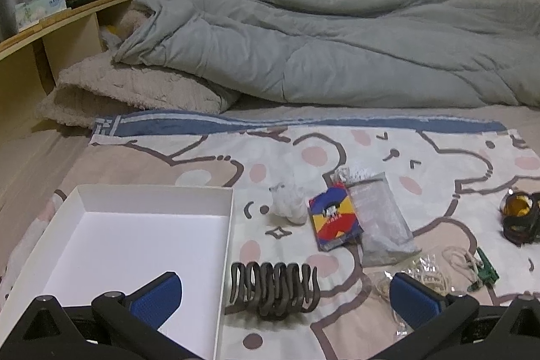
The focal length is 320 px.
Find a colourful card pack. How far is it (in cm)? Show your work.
Position in the image: (335, 216)
Endpoints: (312, 224), (354, 209)
Span in the image = sqrt((354 - 312)^2 + (224 - 209)^2) = 45 px
True span ≈ 6.3 cm
Depth = focal length * true span / span in the image = 320 * 6.3 / 45 = 44.8 cm
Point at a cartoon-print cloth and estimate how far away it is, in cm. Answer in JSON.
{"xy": [433, 155], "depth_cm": 55.0}
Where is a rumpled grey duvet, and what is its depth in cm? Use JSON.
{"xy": [350, 49], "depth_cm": 73.5}
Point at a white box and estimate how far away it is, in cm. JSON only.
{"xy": [74, 256], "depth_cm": 39.0}
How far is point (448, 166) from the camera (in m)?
0.53
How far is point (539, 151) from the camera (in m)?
0.58
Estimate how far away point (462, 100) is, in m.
0.73
